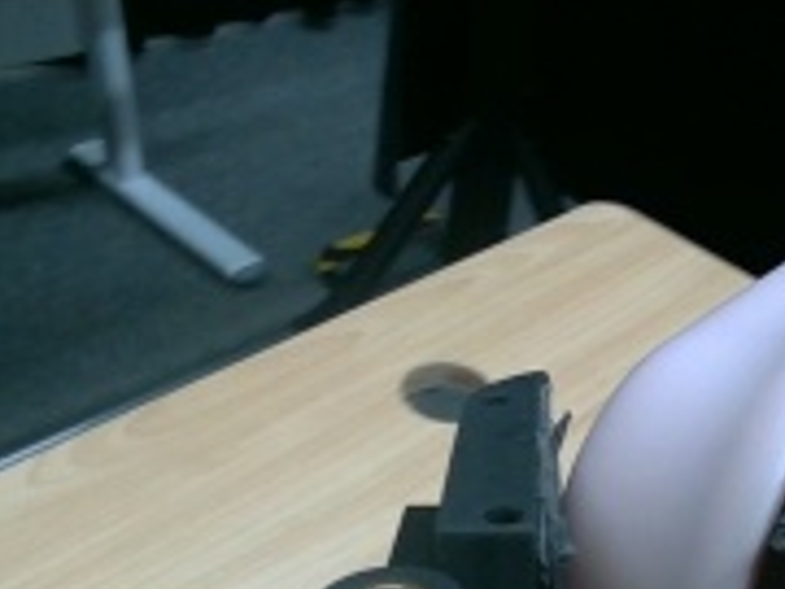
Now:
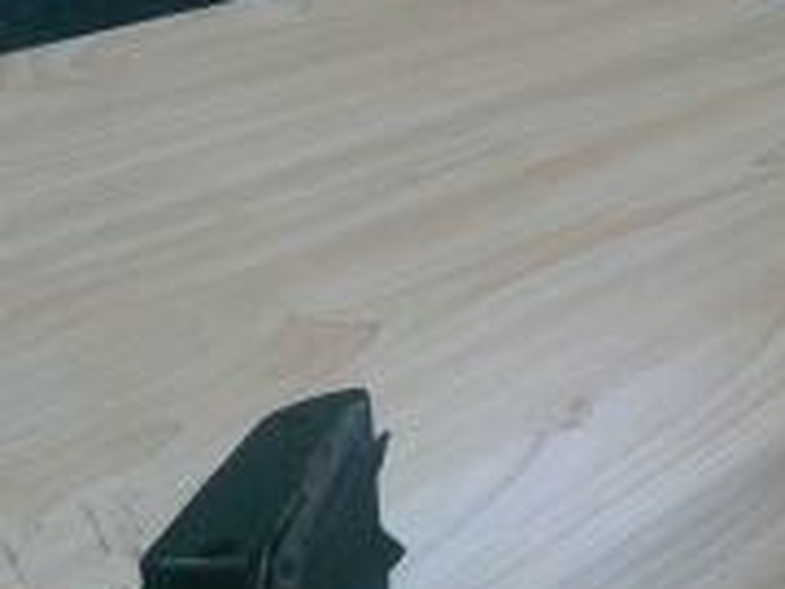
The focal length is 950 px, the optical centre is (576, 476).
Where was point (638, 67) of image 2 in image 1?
[291, 535]
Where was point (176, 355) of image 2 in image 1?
out of view
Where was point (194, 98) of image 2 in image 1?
out of view
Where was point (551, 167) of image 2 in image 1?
out of view
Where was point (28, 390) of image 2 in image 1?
out of view
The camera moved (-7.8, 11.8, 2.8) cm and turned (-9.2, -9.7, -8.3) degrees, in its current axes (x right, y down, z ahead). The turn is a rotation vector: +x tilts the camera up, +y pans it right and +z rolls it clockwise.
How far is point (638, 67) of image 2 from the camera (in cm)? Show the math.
Match in image 1: (291, 535)
Lens distortion: small
With the camera's turn undone = (291, 535) rotated by (9.2, 9.7, 8.3) degrees = (464, 354)
Shift in y = 354 − 67 = 287 px
Pixels from centre = 354 − 476 = -122 px
Depth = (focal length × move down − pixels from centre × move ahead) / shift = (950 × 11.8 − (-122) × 2.8) / 287 = (11210 − (-341.6)) / 287 = 11551.6 / 287 = 40.2 cm
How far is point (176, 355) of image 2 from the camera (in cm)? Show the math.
Match in image 1: out of view, so can't triangulate
Depth by eye ≈ 28.0 cm
